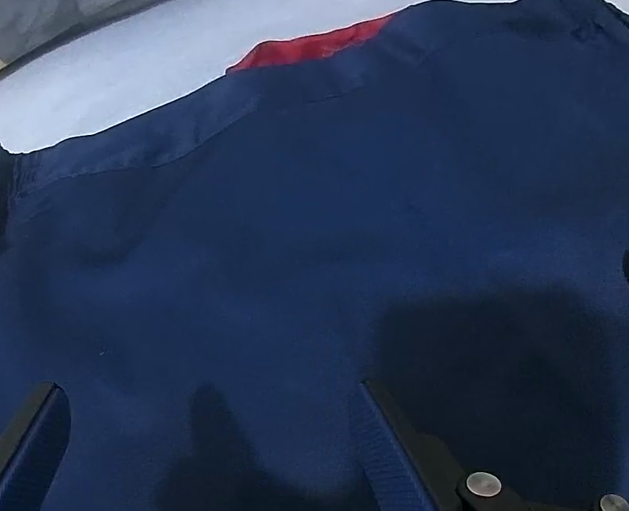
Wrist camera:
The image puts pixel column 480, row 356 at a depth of 17.9 centimetres.
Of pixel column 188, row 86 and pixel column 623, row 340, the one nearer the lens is pixel column 623, row 340.
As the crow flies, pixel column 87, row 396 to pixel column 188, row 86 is 24.5 centimetres.
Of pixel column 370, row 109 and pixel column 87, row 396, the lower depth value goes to pixel column 87, row 396.
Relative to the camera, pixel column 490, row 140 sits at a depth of 24.4 centimetres.
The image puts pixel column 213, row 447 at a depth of 17.0 centimetres.
